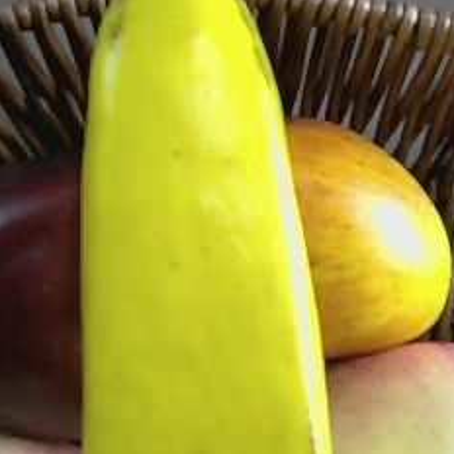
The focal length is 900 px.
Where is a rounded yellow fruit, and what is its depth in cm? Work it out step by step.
Pixel: (378, 241)
Endpoints: (358, 134), (395, 342)
Span in pixels = √((395 - 358)² + (342 - 134)²) = 211 px
True span ≈ 4.4 cm
Distance = focal length · true span / span in pixels = 900 · 4.4 / 211 = 18.8 cm
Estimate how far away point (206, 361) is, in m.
0.13
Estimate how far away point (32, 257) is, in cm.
16.8
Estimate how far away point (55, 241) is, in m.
0.17
